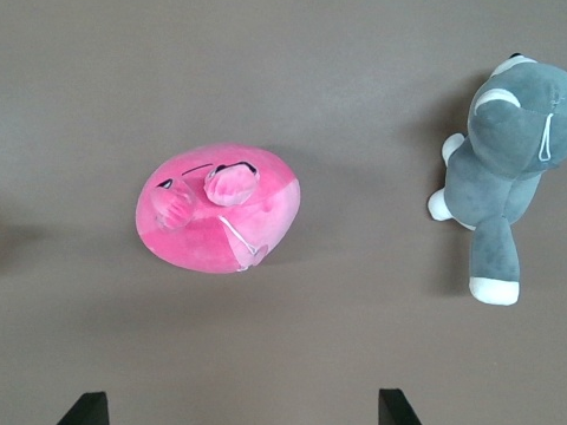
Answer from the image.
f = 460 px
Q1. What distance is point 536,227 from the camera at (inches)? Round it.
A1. Depth: 24 inches.

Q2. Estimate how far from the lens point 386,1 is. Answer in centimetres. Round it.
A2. The depth is 57 centimetres.

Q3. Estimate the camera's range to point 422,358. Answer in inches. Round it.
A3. That's 25 inches.

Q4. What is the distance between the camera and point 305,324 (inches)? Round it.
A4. Looks like 25 inches.

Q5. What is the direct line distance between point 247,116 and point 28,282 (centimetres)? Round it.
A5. 38 centimetres or so.

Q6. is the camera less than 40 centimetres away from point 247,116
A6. no

